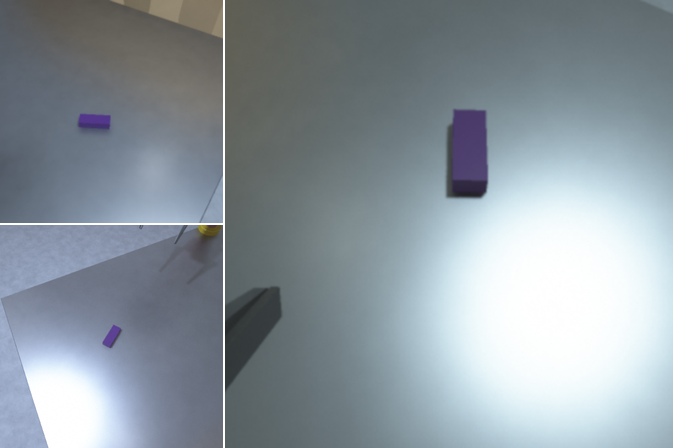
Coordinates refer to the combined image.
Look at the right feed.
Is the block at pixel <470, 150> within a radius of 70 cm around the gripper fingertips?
Yes
